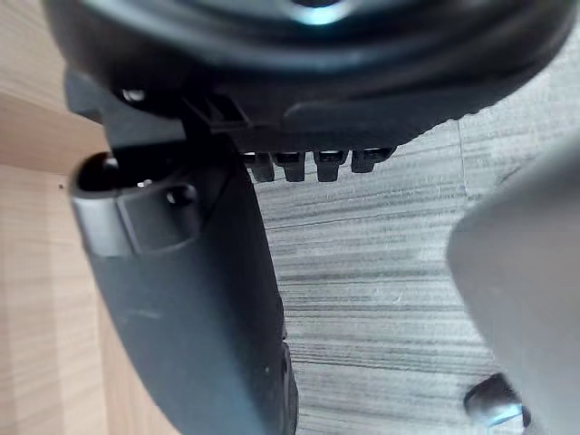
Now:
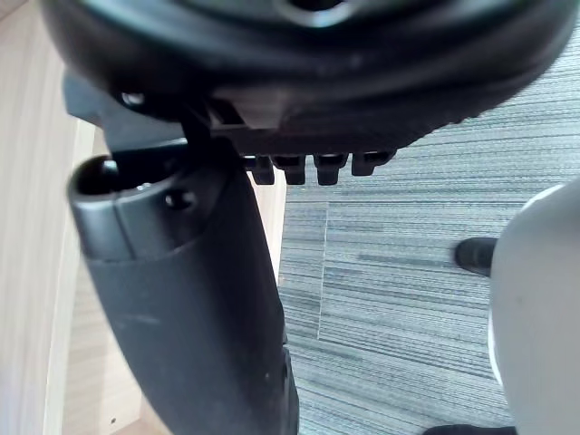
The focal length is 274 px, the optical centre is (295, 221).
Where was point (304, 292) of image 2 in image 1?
hidden
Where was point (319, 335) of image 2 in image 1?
hidden
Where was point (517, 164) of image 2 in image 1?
[396, 177]
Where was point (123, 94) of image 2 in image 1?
on the gripper
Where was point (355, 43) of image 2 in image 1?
on the gripper
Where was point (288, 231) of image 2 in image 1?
hidden
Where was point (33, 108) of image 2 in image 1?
out of view
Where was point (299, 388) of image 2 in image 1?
hidden
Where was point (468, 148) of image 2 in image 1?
hidden
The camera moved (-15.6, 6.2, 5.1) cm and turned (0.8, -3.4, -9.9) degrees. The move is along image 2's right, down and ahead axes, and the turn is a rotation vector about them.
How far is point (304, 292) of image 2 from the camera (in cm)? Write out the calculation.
Same point in image 1: hidden, so can't triangulate
Depth by eye ≈ 65.5 cm
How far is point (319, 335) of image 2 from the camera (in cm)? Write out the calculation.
Same point in image 1: hidden, so can't triangulate
Depth by eye ≈ 62.8 cm
